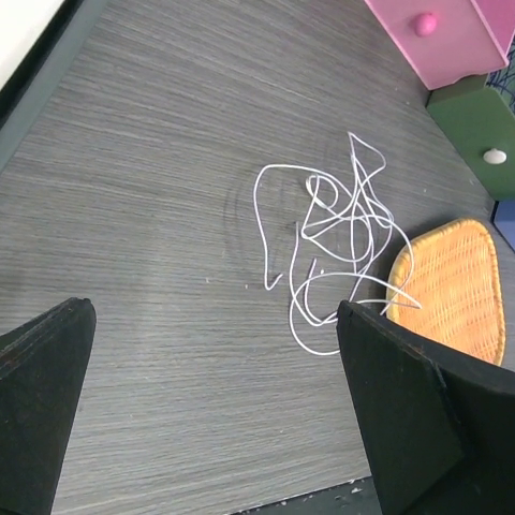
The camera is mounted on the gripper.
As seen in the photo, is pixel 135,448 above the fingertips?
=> No.
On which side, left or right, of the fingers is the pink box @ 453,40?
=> Right.
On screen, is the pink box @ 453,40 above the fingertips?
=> Yes.
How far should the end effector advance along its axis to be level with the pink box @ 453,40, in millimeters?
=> Roughly 312 mm.
